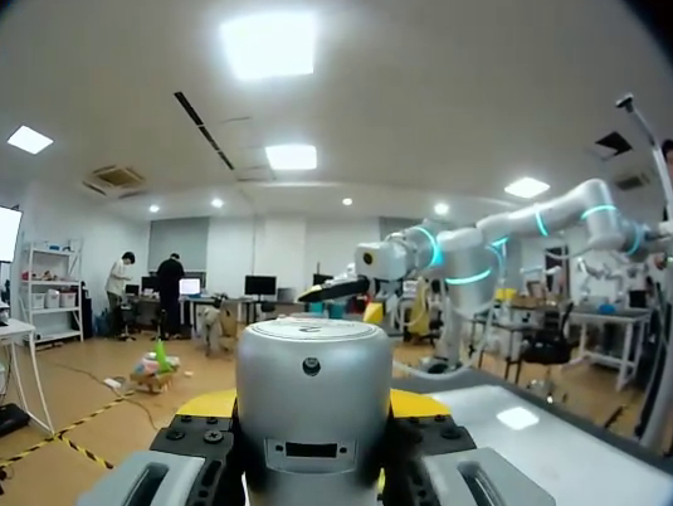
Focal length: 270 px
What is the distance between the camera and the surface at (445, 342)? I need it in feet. Approximately 7 ft.
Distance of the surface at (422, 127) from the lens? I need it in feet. Approximately 8 ft.
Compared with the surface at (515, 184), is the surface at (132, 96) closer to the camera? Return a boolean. True
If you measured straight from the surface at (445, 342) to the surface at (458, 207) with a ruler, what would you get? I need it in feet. Approximately 11 ft.
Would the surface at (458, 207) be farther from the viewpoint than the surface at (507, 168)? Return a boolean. True
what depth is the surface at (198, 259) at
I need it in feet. Approximately 15 ft.
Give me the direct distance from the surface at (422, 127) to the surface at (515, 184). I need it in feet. Approximately 7 ft.
